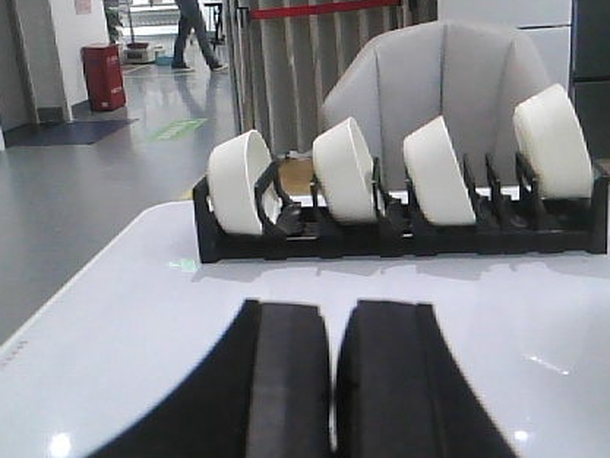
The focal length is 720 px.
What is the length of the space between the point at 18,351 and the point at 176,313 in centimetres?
12.6

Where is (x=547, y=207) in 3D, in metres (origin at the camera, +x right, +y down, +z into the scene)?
(0.245, -0.022, 0.714)

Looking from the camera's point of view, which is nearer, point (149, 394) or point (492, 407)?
point (492, 407)

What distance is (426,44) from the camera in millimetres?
1587

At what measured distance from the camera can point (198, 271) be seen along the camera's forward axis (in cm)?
71.8

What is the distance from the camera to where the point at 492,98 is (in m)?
1.50

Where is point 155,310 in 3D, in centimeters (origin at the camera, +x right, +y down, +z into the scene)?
(-13.1, 7.2, 64.2)

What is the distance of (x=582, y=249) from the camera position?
2.230 feet

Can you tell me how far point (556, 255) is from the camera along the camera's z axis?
685 mm

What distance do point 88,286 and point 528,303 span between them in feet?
1.35

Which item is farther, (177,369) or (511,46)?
(511,46)

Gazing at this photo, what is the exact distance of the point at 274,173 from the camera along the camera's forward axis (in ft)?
2.60

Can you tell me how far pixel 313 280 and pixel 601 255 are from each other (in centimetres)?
27.5

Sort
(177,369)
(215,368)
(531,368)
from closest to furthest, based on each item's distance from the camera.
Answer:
(215,368) < (531,368) < (177,369)

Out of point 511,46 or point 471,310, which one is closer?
point 471,310

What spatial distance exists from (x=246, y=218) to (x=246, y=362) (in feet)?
2.05

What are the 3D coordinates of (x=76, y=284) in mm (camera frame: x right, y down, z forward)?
(-222, 54, 716)

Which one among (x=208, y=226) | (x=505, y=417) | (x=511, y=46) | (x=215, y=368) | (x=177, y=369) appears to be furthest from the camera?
(x=511, y=46)

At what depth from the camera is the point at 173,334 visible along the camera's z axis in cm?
59.7

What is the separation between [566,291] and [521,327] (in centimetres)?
7.8

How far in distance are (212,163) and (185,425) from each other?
2.147ft

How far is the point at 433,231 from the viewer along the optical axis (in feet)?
2.30

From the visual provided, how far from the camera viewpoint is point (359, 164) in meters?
0.70
